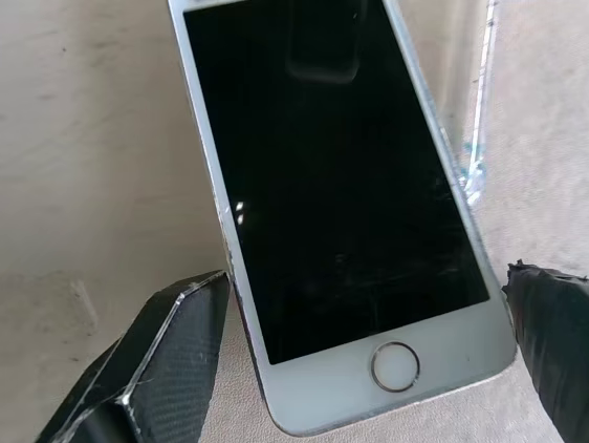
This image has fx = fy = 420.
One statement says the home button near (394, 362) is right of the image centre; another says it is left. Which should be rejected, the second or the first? the second
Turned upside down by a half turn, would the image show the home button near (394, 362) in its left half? yes
